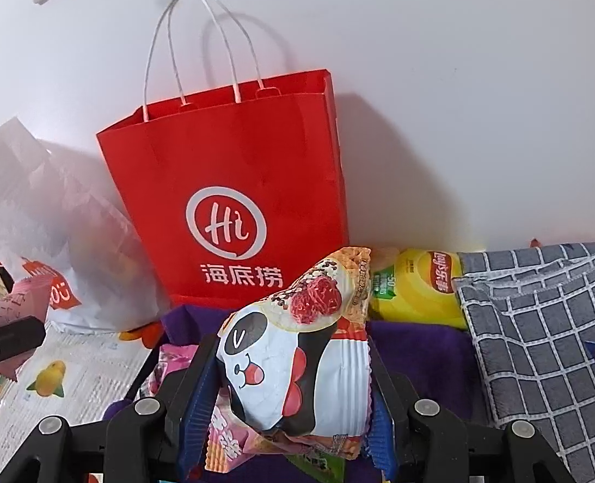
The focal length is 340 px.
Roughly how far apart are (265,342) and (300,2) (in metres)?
0.331

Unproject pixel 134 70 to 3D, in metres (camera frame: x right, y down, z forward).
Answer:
(-0.196, -0.211, 0.336)

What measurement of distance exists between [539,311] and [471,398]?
5.56 inches

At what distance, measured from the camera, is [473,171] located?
359mm

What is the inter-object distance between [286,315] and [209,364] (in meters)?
0.027

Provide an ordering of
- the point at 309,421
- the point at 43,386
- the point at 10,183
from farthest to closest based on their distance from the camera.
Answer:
the point at 43,386, the point at 10,183, the point at 309,421

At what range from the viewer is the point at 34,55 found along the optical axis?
1.042 feet

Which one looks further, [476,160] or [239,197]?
[476,160]

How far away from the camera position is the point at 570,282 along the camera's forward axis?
0.980 ft

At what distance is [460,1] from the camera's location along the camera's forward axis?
24.8 cm

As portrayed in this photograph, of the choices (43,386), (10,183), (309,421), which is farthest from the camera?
(43,386)

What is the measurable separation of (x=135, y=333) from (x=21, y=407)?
0.727 feet

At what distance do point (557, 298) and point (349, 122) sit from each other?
0.320 meters

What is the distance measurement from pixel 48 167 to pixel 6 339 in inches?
10.84

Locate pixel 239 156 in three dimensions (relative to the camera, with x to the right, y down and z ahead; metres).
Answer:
(-0.047, -0.071, 0.270)

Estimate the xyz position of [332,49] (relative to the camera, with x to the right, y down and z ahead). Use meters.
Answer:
(0.037, -0.199, 0.307)

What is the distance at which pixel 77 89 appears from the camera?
0.352m

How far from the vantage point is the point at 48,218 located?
303mm

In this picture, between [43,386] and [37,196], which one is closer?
[37,196]

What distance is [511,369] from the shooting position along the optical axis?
24.4cm

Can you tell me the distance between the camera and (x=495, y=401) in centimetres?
22.5

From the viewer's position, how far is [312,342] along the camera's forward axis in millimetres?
89
